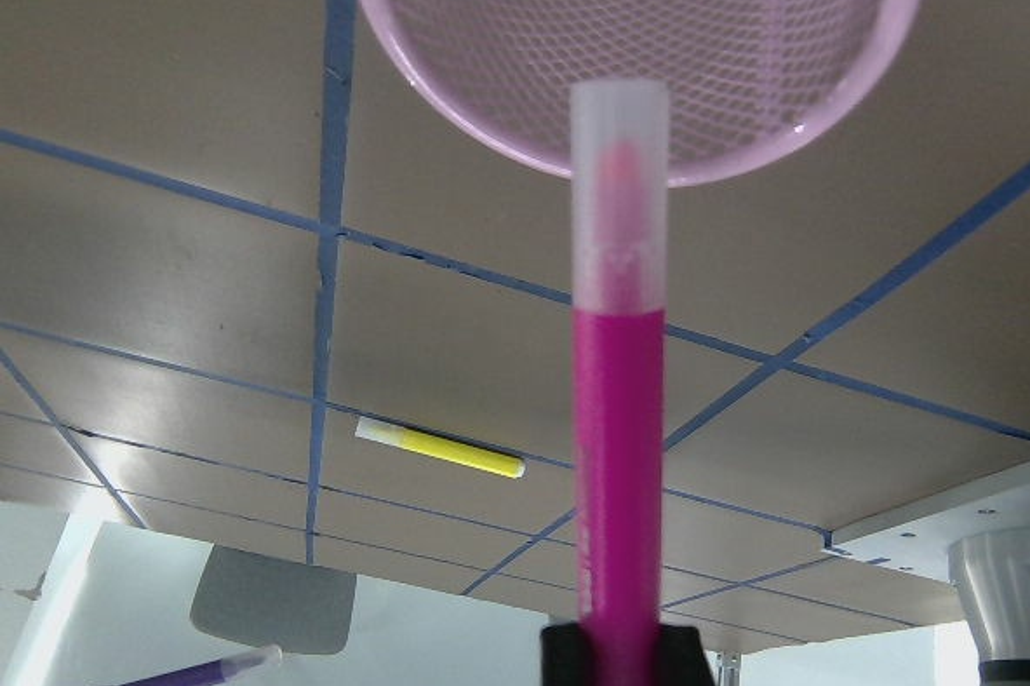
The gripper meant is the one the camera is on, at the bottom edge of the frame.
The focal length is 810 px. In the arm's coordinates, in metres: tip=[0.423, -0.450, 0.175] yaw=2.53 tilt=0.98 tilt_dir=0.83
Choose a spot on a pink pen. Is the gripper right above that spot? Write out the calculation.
Pink pen: at (618, 491)
Where the gripper would land: (706, 28)
Gap right in the image: about -0.005 m
Gap up in the image: about 0.043 m, ignoring height (the point only appears below the landing spot because of the viewpoint)
Image right, in the arm's axes = (cos(yaw), sin(yaw)) = (cos(2.53), sin(2.53)) = (-0.819, 0.574)
Image up, in the arm's axes = (-sin(yaw), cos(yaw)) = (-0.574, -0.819)
Move = gap right * image right + gap up * image up = -0.005 * (-0.819, 0.574) + 0.043 * (-0.574, -0.819) = (-0.021, -0.038) m
Goal = tip + move = (0.423, -0.450) + (-0.021, -0.038) = (0.402, -0.488) m
Distance to move = sqrt((-0.021)^2 + (-0.038)^2) = 0.043 m
Lined up (within 0.02 m)? 0.043 >= 0.02, so no
